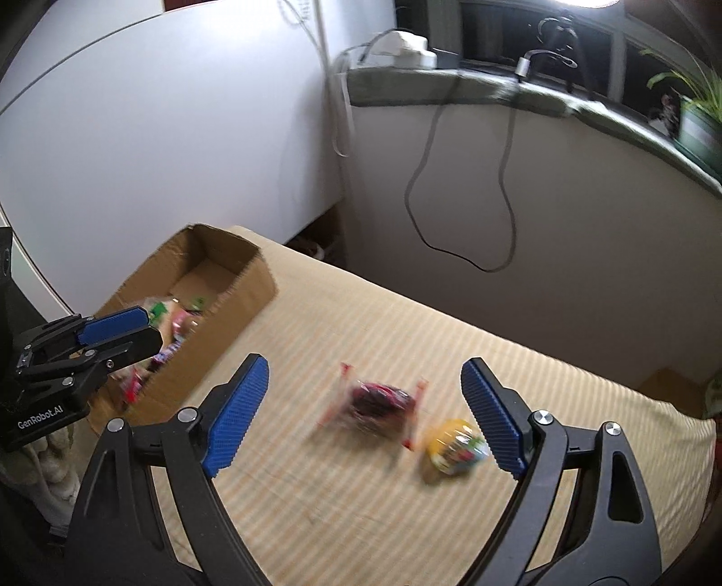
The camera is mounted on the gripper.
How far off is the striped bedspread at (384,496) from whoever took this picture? I'd say 6.3 in.
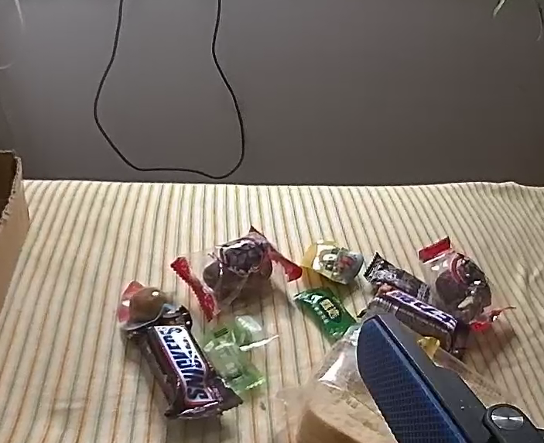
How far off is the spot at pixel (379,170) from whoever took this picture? I'd say 31.8 in.
